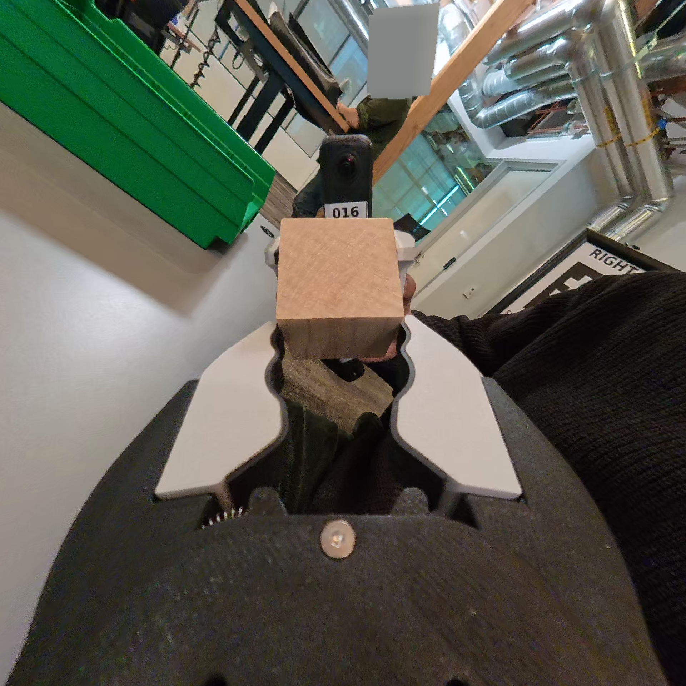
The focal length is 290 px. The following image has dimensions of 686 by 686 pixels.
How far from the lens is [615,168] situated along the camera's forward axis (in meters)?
2.318

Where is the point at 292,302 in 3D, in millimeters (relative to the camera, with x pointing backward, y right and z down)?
(-115, -20, -16)

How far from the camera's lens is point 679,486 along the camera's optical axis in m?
0.169

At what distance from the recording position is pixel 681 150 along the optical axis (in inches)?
94.12

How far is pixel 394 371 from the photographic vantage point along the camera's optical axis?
1.282 ft

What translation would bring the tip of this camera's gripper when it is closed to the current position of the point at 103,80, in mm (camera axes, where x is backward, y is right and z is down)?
(-105, -207, -217)

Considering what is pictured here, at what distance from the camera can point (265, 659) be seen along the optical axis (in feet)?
0.125

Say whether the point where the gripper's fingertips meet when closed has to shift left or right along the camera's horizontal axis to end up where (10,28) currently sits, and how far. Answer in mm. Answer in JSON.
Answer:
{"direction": "left", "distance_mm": 264}

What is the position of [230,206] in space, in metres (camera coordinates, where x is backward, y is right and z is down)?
(-0.313, -0.122, -0.149)

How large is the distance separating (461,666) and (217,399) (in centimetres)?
7.4

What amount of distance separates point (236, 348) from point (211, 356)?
0.145 metres

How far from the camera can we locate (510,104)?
2985mm

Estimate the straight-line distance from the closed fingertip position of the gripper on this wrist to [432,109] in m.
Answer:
3.011

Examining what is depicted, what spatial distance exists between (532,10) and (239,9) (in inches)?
104.12

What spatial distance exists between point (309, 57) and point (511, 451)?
178.6cm

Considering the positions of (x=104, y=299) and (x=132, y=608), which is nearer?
(x=132, y=608)

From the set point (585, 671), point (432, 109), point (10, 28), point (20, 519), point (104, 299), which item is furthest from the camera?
point (432, 109)

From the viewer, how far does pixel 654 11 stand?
200.8cm

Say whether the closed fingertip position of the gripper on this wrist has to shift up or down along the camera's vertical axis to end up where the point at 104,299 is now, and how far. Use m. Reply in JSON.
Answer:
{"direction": "up", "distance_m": 0.020}

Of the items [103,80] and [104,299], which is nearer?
[104,299]

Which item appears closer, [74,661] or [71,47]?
[74,661]

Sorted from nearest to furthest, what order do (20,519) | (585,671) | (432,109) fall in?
(585,671) → (20,519) → (432,109)

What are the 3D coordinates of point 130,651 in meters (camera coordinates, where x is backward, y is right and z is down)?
(-0.039, -0.029, 0.042)

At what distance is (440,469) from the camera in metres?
0.064

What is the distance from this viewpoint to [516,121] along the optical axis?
340.9cm

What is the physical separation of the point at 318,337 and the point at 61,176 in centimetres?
30.0

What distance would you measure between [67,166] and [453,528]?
395 mm
